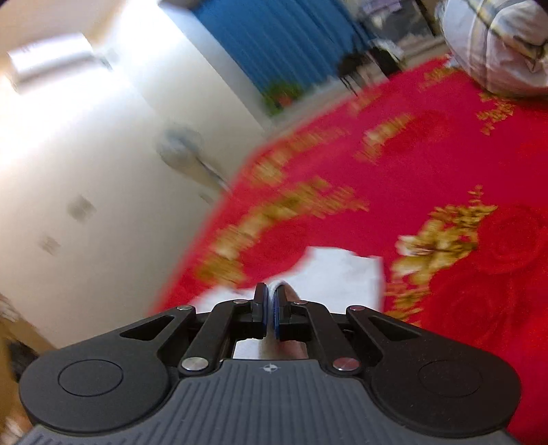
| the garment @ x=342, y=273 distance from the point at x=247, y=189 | 0.88 meters |
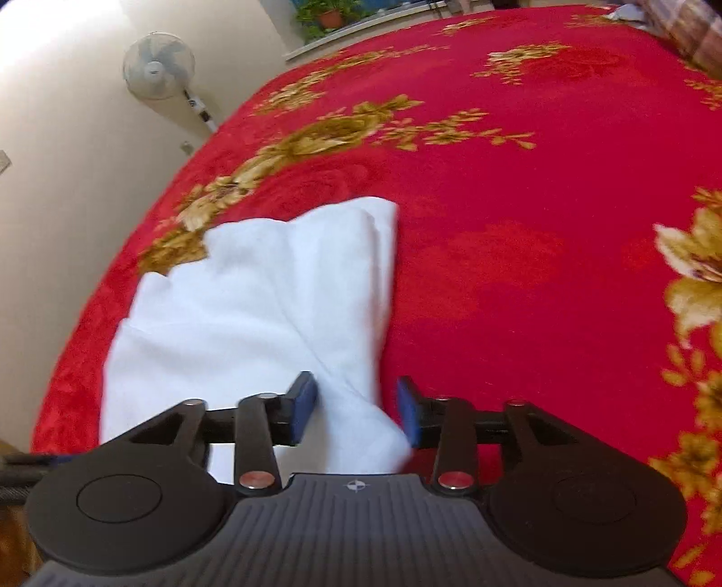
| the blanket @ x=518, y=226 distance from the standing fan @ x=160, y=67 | 1.99 meters |
